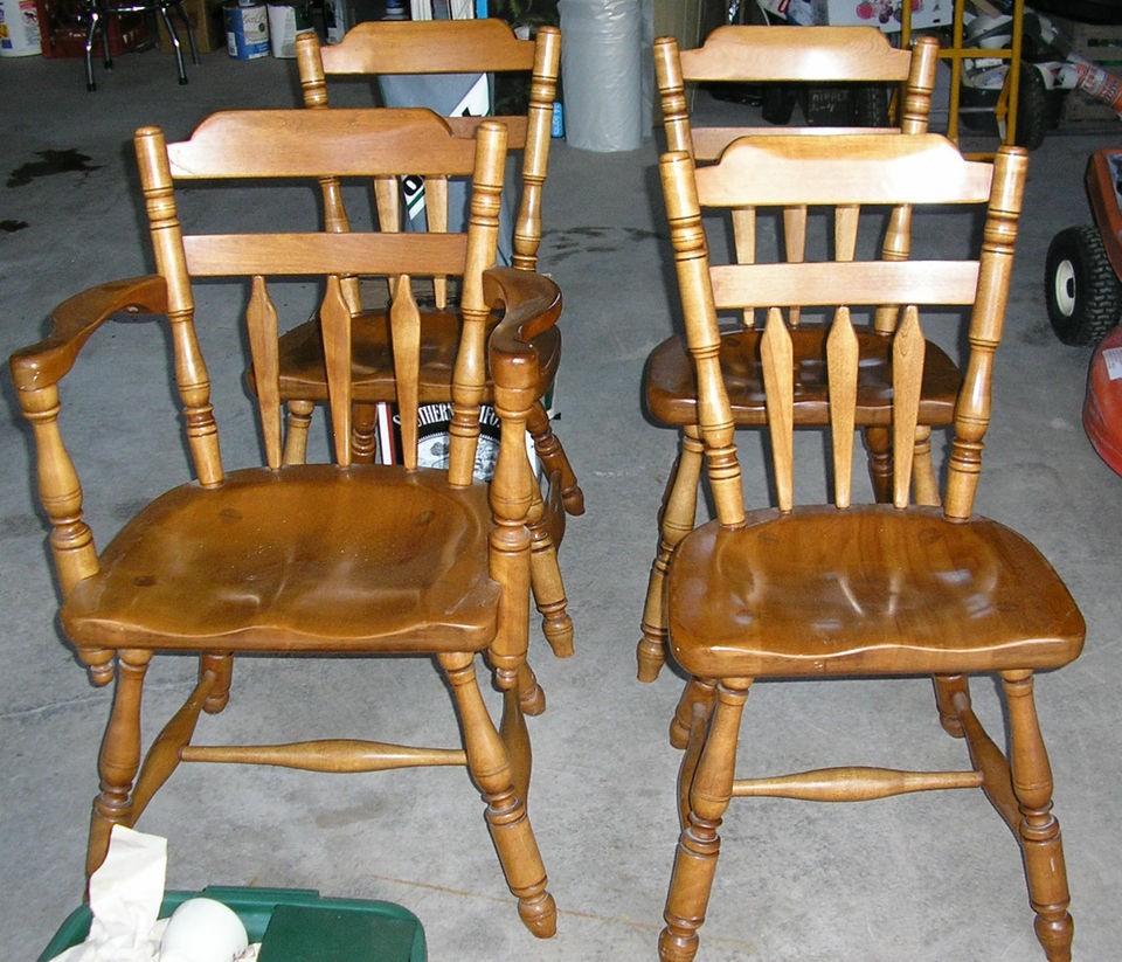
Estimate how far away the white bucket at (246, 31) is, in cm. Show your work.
Edge pixels: (247, 3), (247, 61)
Actual span ≈ 30.2 cm
Span in the image = 61 - 3 = 58 px
Focal length ≈ 1200 px
Depth = focal length * actual span / span in the image = 1200 * 30.2 / 58 = 624.8 cm
